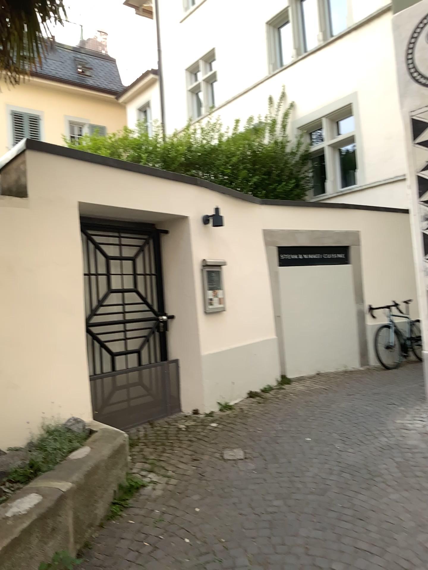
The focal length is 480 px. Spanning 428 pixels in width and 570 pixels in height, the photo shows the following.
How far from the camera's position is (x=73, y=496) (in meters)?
2.58

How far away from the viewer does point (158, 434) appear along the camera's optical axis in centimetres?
442

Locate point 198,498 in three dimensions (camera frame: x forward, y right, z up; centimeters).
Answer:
(318, -11, -144)

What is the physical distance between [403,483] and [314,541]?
974 mm

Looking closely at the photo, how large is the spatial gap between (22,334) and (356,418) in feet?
10.4

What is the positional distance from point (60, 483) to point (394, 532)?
1.88 meters

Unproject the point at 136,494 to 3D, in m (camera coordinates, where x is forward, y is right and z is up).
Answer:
(3.23, -0.53, -1.43)

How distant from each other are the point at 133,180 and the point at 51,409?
217 centimetres

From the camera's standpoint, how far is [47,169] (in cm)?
376

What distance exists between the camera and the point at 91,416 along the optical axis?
3945mm

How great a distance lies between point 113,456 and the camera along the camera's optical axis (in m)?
3.19

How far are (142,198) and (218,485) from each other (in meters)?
2.64

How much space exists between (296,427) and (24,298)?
8.82 feet

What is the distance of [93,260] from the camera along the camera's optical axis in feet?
15.1

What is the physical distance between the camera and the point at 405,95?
4.92m

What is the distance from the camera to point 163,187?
482cm

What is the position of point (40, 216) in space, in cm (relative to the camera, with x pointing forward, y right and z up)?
(369, -135, 52)

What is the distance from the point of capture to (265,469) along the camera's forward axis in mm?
3588
